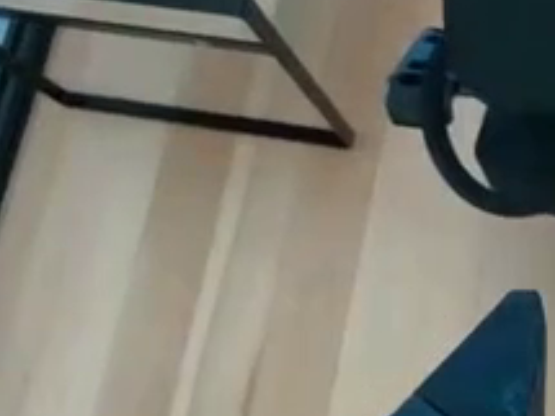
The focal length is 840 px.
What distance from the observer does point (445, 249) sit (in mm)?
495

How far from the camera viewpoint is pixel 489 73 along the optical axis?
23.3cm

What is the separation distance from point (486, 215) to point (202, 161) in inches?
7.34

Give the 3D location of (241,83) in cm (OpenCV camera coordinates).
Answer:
(-2.1, -8.1, 56.6)

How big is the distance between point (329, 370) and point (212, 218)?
0.402 ft

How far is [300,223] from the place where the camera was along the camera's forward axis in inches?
20.85

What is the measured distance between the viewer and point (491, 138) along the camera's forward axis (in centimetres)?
27.4

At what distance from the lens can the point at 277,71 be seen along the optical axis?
1.838 ft

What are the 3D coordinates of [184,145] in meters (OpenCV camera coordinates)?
(-0.056, -0.040, 0.569)

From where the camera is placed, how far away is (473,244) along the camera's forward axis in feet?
1.61

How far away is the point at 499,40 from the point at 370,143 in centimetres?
30.1

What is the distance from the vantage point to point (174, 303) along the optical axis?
544 millimetres

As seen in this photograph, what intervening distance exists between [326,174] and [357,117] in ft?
0.14

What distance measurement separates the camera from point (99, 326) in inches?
21.91

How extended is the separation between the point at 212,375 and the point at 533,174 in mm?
303

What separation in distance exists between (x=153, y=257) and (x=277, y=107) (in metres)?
0.12

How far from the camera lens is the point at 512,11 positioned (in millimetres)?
220

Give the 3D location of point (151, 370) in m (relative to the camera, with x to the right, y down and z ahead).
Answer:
(-0.071, 0.097, 0.539)
